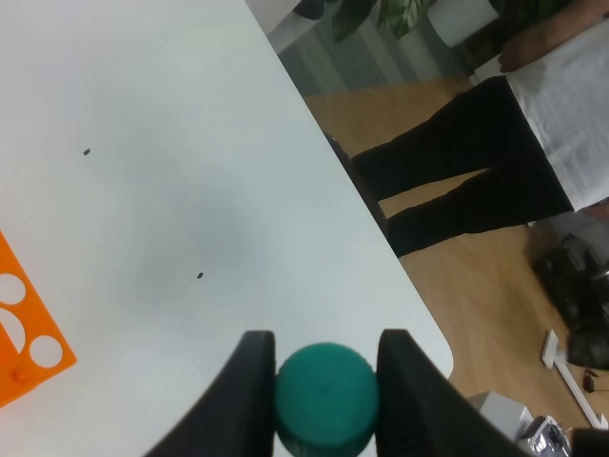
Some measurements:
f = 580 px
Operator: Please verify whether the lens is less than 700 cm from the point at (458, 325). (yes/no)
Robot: Yes.
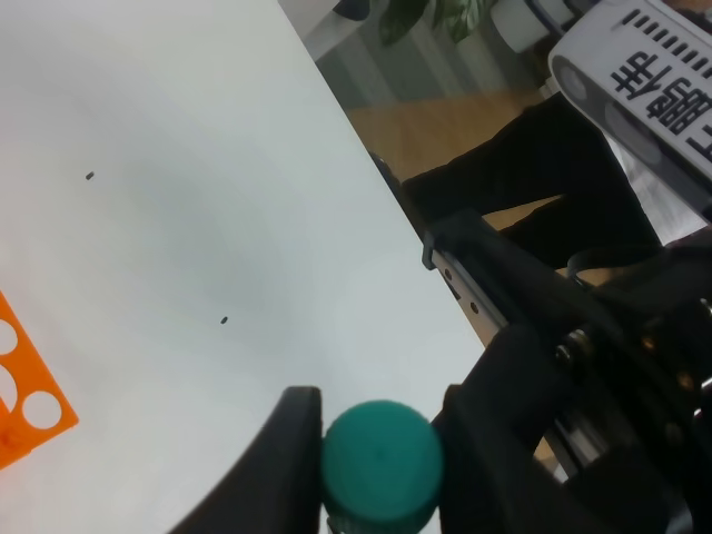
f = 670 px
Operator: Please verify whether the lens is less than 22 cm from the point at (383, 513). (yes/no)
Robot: Yes.
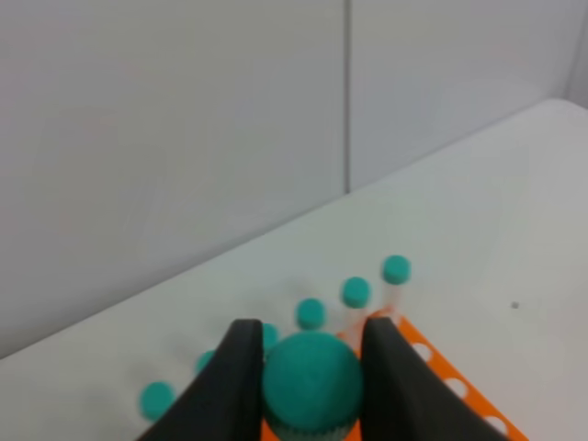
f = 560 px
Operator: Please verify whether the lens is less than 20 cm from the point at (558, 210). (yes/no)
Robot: No.
